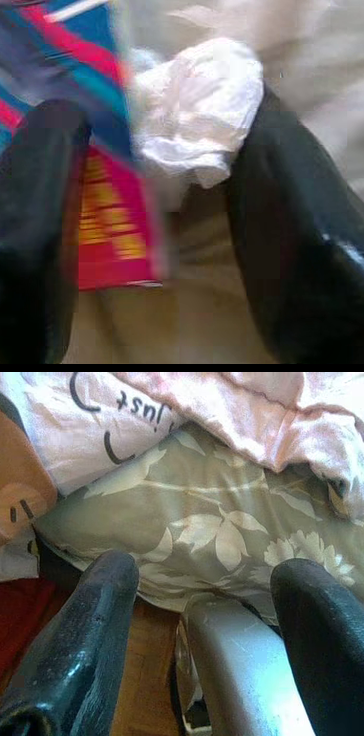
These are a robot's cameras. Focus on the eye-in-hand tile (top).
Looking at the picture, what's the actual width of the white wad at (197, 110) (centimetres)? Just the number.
2.8
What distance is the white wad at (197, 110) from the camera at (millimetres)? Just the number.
79
